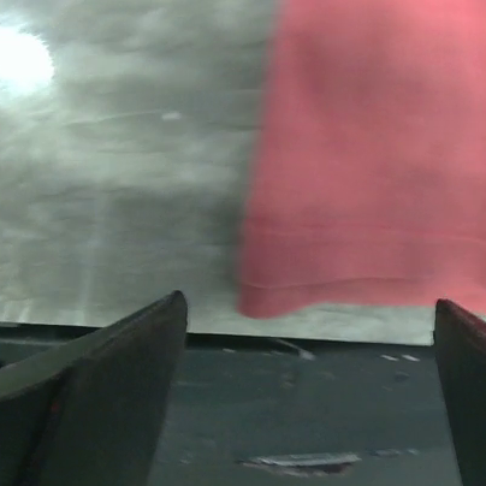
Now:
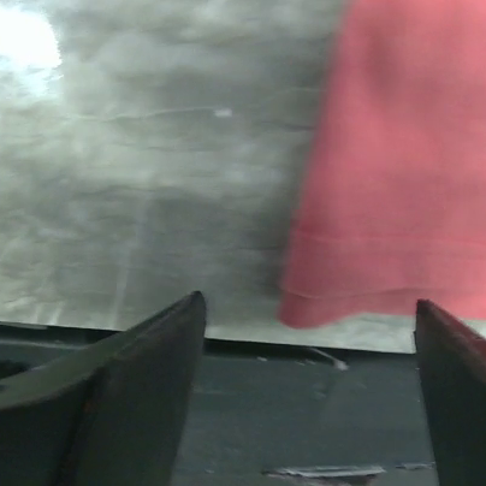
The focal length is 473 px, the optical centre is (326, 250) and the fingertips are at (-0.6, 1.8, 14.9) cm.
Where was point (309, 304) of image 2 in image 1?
[266, 295]
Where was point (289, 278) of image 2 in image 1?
[245, 271]
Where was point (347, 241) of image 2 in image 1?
[299, 233]
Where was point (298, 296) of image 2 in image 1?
[255, 288]
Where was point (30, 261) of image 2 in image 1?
out of view
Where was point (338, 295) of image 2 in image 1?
[295, 286]
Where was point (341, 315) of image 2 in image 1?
[299, 306]
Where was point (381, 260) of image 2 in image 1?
[335, 251]
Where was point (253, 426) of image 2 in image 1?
[224, 416]
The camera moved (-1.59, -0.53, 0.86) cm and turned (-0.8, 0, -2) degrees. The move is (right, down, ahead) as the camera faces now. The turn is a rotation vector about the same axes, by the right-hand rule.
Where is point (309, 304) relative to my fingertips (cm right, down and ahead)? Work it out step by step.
Same point in image 1: (266, 295)
Lens distortion: small
Corrected for the turn = (266, 295) rotated by (0.8, 0, 2) degrees = (265, 286)
Disparity in x = 265 - 309 = -44 px
Pixels from centre = 265 - 326 = -61 px
Depth = (focal length * move right - pixels from centre * move ahead) / disparity = (473 * (-1.59) - (-61) * 0.86) / (-44) = (-752.07 - (-52.46)) / (-44) = -699.61 / (-44) = 15.9 cm
Right of the camera = (x - centre x) * depth / focal length = (309 - 326) * 15.9 / 473 = -0.6 cm
Down from the camera = (y - centre y) * depth / focal length = (304 - 250) * 15.9 / 473 = 1.8 cm
Offset = (right, down, depth) - fingertips = (-0.6, 1.8, 15.9) - (-0.6, 1.8, 14.9) = (0.0, 0.0, 1.0) cm
Between the fingers? maybe
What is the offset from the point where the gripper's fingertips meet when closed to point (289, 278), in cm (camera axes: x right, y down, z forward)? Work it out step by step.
Same point in image 1: (245, 271)
Lens distortion: small
Corrected for the turn = (245, 271) rotated by (0.8, 0, 2) degrees = (244, 262)
Disparity in x = 244 - 289 = -45 px
Pixels from centre = 244 - 326 = -82 px
Depth = (focal length * move right - pixels from centre * move ahead) / disparity = (473 * (-1.59) - (-82) * 0.86) / (-45) = (-752.07 - (-70.52)) / (-45) = -681.55 / (-45) = 15.1 cm
Right of the camera = (x - centre x) * depth / focal length = (289 - 326) * 15.1 / 473 = -1.2 cm
Down from the camera = (y - centre y) * depth / focal length = (278 - 250) * 15.1 / 473 = 0.9 cm
Offset = (right, down, depth) - fingertips = (-1.2, 0.9, 15.1) - (-0.6, 1.8, 14.9) = (-0.6, -0.9, 0.2) cm
Between the fingers? maybe
